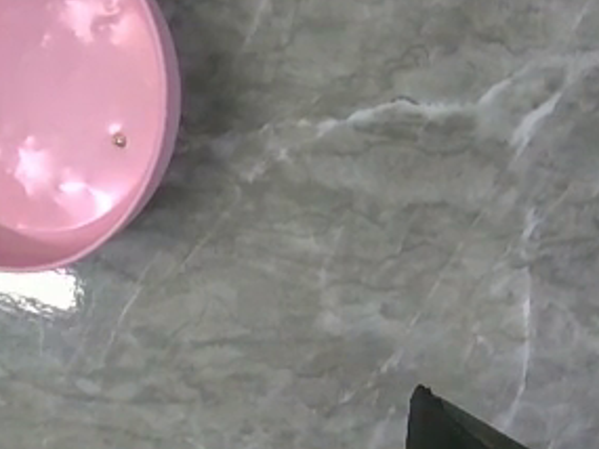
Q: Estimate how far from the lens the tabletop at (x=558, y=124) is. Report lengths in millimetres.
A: I'd say 282 millimetres.
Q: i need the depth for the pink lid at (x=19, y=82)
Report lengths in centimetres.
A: Roughly 27.6 centimetres from the viewpoint.
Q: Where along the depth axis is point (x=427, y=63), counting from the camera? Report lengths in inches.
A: Roughly 11.0 inches from the viewpoint.
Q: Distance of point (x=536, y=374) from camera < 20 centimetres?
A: nope
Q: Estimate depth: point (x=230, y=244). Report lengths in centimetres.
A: About 29.0 centimetres.
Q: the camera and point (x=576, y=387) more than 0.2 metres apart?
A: yep
